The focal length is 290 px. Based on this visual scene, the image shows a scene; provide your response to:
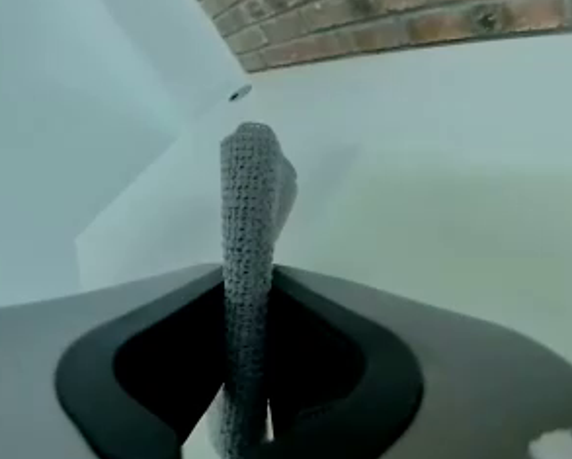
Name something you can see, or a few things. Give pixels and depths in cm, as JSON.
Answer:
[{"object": "cloth", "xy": [248, 217], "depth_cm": 8.7}, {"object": "cream board", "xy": [508, 239], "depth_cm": 20.8}]

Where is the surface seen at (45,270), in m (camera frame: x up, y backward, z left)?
(-0.140, -0.605, 0.564)

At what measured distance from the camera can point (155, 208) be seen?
1.669 ft

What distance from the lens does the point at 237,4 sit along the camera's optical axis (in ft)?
1.635

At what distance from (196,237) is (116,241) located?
21.4cm

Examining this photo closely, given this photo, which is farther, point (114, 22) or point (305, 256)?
point (114, 22)

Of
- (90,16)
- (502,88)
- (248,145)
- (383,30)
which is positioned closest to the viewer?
(248,145)

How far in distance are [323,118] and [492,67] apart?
0.240 metres

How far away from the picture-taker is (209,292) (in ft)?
0.303

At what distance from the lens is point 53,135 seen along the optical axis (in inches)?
20.41

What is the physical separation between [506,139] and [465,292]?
15.1 cm

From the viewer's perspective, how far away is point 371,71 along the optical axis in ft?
1.362

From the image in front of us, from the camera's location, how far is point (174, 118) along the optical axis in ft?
2.148

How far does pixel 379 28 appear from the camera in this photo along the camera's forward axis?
15.04 inches

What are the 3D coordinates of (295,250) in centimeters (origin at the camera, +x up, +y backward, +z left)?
(-2.2, -31.0, -1.0)

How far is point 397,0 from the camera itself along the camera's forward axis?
12.77 inches

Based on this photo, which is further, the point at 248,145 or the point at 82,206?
the point at 82,206

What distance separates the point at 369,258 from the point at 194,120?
0.599 metres
